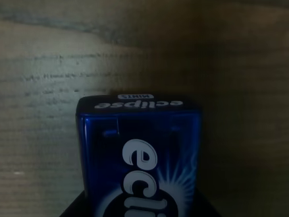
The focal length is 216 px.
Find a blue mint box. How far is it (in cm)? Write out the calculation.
Pixel: (141, 165)
Edges: (82, 165), (196, 165)
Size in the image = 196 - 82 = 114 px
Actual size: about 3.6 cm
Depth = focal length * actual size / size in the image = 216 * 3.6 / 114 = 6.8 cm
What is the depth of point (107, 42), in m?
0.087
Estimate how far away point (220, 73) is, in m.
0.090
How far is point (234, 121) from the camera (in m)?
0.095
